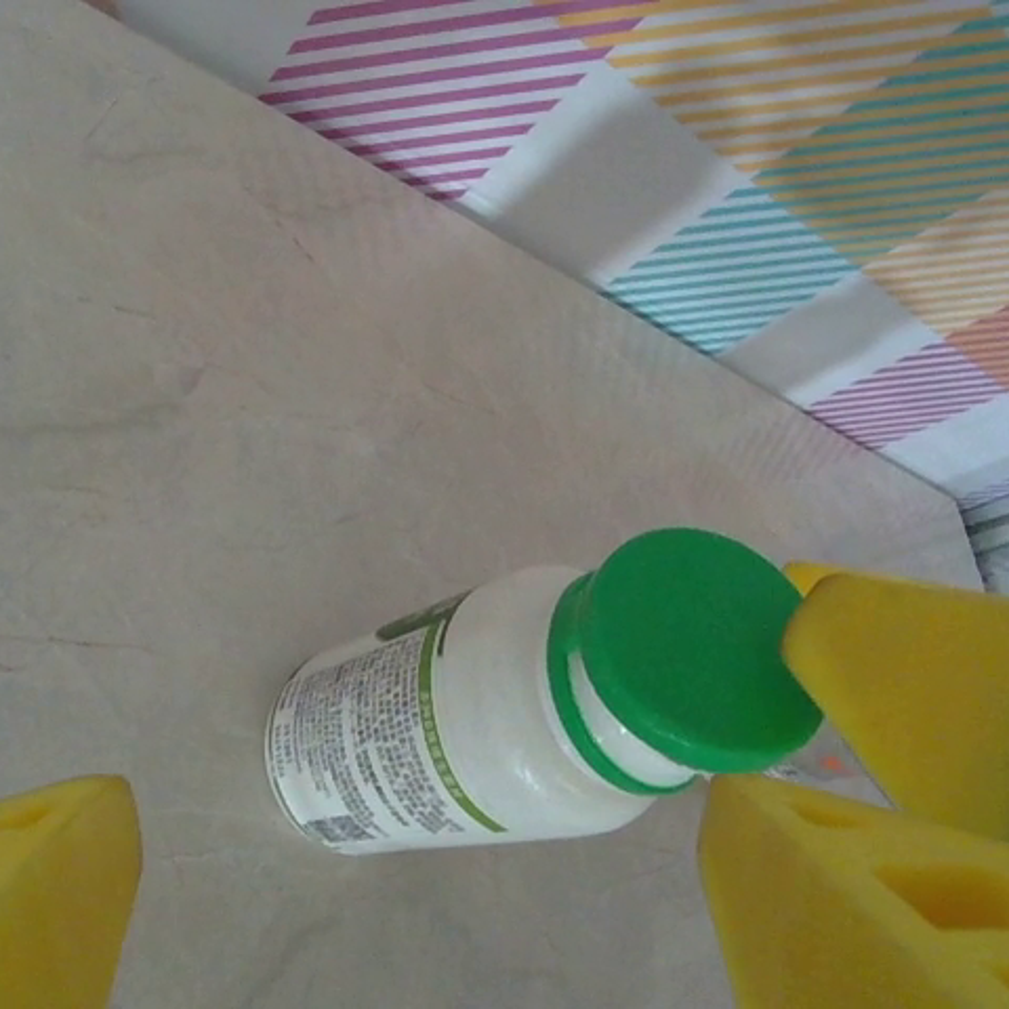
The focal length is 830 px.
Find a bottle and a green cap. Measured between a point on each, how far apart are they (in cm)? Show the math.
Bottle: pixel (530, 709), depth ≈ 13.5 cm
Green cap: pixel (680, 621), depth ≈ 12.6 cm
Difference in the image plane ≈ 2.7 cm
Depth difference = 13.5 - 12.6 = 0.9 cm
Total distance = √(difference in the image plane² + depth difference²) = √(2.7² + 0.9²) = 2.8 cm
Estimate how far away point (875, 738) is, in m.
0.104
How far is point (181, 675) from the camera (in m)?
0.193
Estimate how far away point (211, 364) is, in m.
0.230
